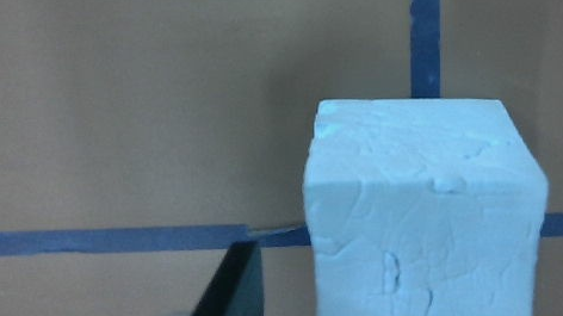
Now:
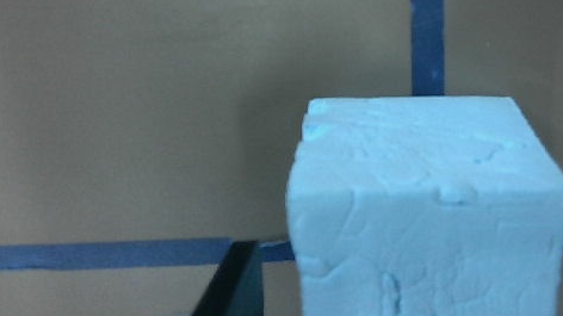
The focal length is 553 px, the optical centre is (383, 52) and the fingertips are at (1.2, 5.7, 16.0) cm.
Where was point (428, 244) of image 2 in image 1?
[424, 227]
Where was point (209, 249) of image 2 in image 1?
[227, 235]
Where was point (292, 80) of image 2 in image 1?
[305, 83]
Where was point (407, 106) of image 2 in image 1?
[406, 108]
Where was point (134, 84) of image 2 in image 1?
[162, 86]
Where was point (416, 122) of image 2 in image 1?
[415, 121]
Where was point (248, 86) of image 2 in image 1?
[266, 88]
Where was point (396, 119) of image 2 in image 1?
[397, 119]
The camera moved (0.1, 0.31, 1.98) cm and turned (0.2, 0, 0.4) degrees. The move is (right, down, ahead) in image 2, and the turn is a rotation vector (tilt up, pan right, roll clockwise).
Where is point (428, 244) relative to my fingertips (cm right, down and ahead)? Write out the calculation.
Same point in image 1: (424, 227)
Lens distortion: small
With the camera's turn undone = (424, 227) rotated by (-0.2, 0, -0.4) degrees = (425, 229)
Disparity in y = 229 − 244 = -15 px
Pixels from centre = 229 − 52 = 177 px
Depth = (focal length × move down − pixels from centre × move ahead) ÷ disparity = (553 × 0.31 − 177 × 1.98) ÷ (-15) = (171.43 − 350.46) ÷ (-15) = -179.03 ÷ (-15) = 11.9 cm
Right of the camera = (x − centre x) × depth ÷ focal length = (428 − 383) × 11.9 ÷ 553 = 1.0 cm
Down from the camera = (y − centre y) × depth ÷ focal length = (244 − 52) × 11.9 ÷ 553 = 4.1 cm
Offset = (right, down, depth) − fingertips = (1.0, 4.1, 11.9) − (1.2, 5.7, 16.0) = (-0.2, -1.6, -4.1) cm
Would the fingertips close on that exact spot? no
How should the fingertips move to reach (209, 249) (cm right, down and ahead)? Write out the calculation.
Same point in image 1: (227, 235)
Lens distortion: small
With the camera's turn undone = (227, 235) rotated by (-0.2, 0, -0.4) degrees = (228, 238)
Disparity in x = 228 − 209 = 19 px
Pixels from centre = 228 − 383 = -155 px
Depth = (focal length × move right − pixels from centre × move ahead) ÷ disparity = (553 × 0.1 − (-155) × 1.98) ÷ 19 = (55.3 − (-306.9)) ÷ 19 = 362.2 ÷ 19 = 19.1 cm
Right of the camera = (x − centre x) × depth ÷ focal length = (209 − 383) × 19.1 ÷ 553 = -6.0 cm
Down from the camera = (y − centre y) × depth ÷ focal length = (249 − 52) × 19.1 ÷ 553 = 6.8 cm
Offset = (right, down, depth) − fingertips = (-6.0, 6.8, 19.1) − (1.2, 5.7, 16.0) = (-7.2, 1.1, 3.1) cm
Would the fingertips close on that exact spot? no
